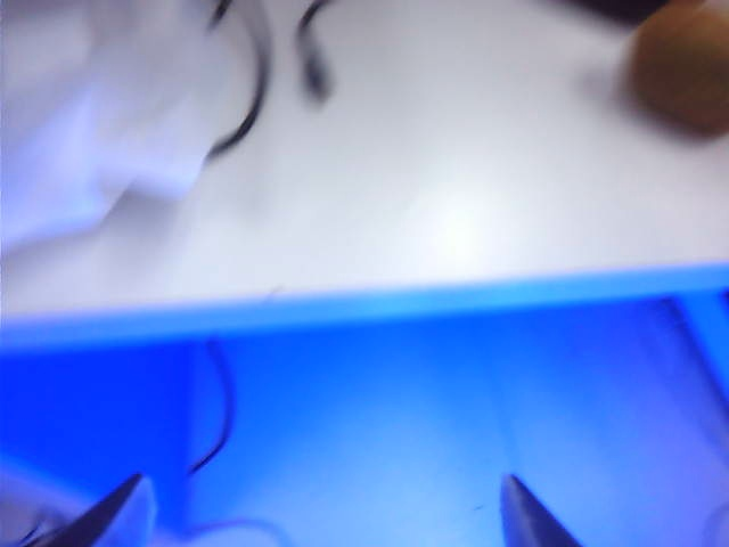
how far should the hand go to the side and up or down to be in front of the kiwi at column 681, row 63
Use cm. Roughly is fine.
Right by 15 centimeters, then up by 5 centimeters.
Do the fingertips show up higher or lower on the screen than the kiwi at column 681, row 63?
Lower.
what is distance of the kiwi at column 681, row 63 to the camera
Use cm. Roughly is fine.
24 centimeters.
